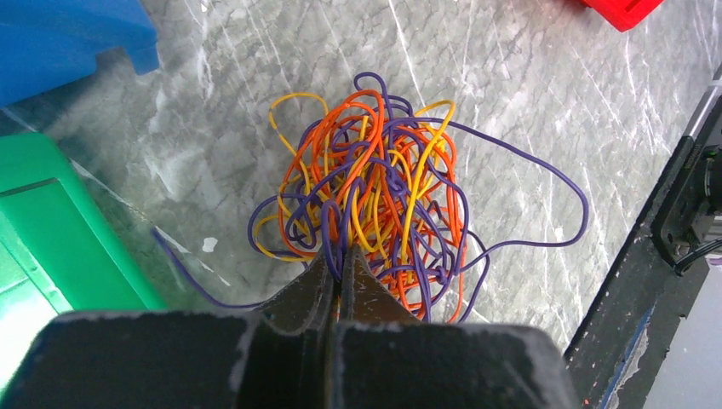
> the depth at pixel (640, 393)? Reply in plain English.
Roughly 0.327 m.
> the depth at pixel (679, 358)? Reply in plain English.
Roughly 0.357 m.
> the depth at pixel (548, 80)? Reply in plain English.
Roughly 0.265 m.
